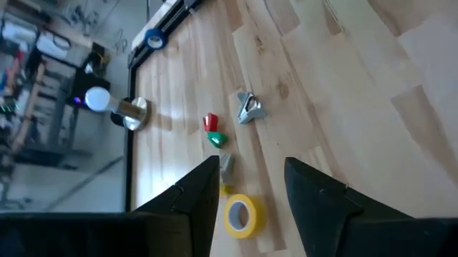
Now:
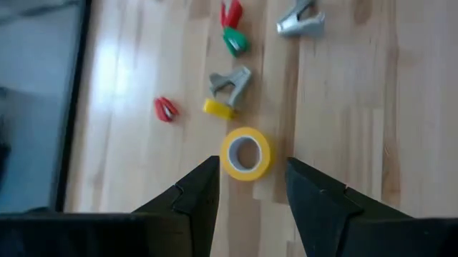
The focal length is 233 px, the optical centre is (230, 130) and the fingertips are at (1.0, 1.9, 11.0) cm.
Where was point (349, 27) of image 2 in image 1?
[279, 102]
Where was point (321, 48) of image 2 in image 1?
[268, 122]
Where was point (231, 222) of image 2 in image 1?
out of view
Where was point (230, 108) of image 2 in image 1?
[222, 185]
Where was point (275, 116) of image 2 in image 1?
[255, 182]
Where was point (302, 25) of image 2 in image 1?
[249, 113]
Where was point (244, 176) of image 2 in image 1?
[241, 234]
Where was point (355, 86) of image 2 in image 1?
[297, 138]
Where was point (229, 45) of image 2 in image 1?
[212, 142]
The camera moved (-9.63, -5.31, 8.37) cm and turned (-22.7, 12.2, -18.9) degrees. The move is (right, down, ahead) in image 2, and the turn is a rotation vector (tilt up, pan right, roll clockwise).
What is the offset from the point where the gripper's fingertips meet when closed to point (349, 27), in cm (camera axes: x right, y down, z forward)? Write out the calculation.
In image 1: (279, 102)
Lens distortion: small
Corrected for the turn = (279, 102) rotated by (22.7, -12.2, 18.9) degrees = (255, 14)
Parallax in x = 255 - 349 = -94 px
Pixels from centre = 255 - 230 = 25 px
Depth = (focal length × move right - pixels from centre × move ahead) / parallax = (233 × (-9.63) - 25 × 8.37) / (-94) = (-2243.79 - 209.25) / (-94) = -2453.04 / (-94) = 26.1 cm
Right of the camera ≈ 13.5 cm
Down from the camera ≈ -11.8 cm
Offset = (right, down, depth) - fingertips = (13.5, -11.8, 26.1) - (1.0, 1.9, 11.0) = (12.5, -13.7, 15.1) cm
Is that point where the fingertips would close? no
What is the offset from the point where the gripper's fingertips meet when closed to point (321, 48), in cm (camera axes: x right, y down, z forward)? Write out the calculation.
In image 1: (268, 122)
Lens distortion: small
Corrected for the turn = (268, 122) rotated by (22.7, -12.2, 18.9) degrees = (236, 31)
Parallax in x = 236 - 321 = -85 px
Pixels from centre = 236 - 230 = 6 px
Depth = (focal length × move right - pixels from centre × move ahead) / parallax = (233 × (-9.63) - 6 × 8.37) / (-85) = (-2243.79 - 50.22) / (-85) = -2294.01 / (-85) = 27.0 cm
Right of the camera ≈ 10.6 cm
Down from the camera ≈ -9.6 cm
Offset = (right, down, depth) - fingertips = (10.6, -9.6, 27.0) - (1.0, 1.9, 11.0) = (9.6, -11.5, 16.0) cm
Is that point where the fingertips would close? no
